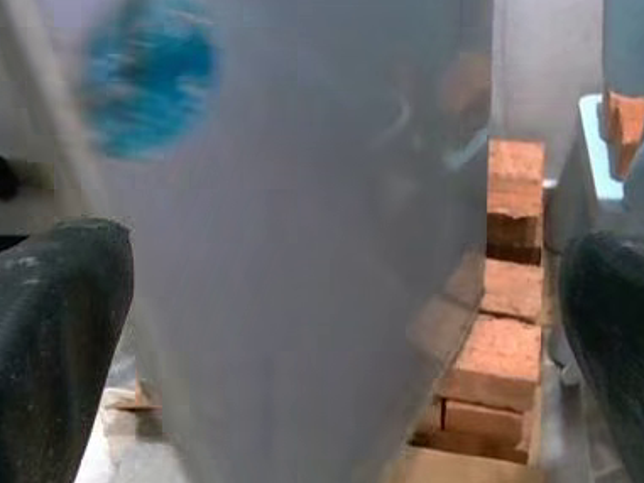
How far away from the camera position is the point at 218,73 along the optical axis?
31.7 cm

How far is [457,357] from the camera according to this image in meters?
0.806

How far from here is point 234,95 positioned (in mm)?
331

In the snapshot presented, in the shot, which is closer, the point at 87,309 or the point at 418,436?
the point at 87,309

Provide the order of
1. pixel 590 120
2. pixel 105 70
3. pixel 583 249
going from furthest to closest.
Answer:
pixel 590 120 > pixel 105 70 > pixel 583 249

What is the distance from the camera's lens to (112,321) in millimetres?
93

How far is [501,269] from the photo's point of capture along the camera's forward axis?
34.84 inches

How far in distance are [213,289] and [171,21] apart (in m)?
0.147

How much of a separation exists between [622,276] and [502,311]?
783 mm

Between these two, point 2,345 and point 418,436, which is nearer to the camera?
point 2,345

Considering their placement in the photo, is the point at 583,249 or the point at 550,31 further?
the point at 550,31

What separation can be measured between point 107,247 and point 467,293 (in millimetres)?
740

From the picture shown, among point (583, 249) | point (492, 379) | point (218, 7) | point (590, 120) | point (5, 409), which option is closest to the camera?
point (5, 409)

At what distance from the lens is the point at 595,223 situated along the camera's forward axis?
0.851 metres

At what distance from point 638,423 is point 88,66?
236 millimetres

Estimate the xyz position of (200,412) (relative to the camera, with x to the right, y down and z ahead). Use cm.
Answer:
(-7.2, 10.0, 40.4)

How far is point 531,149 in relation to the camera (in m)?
1.039

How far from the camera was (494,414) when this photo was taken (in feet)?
2.692

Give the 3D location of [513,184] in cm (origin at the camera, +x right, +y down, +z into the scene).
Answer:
(27.0, -8.0, 98.1)

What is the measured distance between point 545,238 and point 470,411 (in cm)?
35.7

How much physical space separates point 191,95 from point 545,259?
32.42 inches

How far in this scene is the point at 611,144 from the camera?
0.892m

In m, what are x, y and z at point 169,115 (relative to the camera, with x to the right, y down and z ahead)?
(-0.067, -0.055, 0.300)
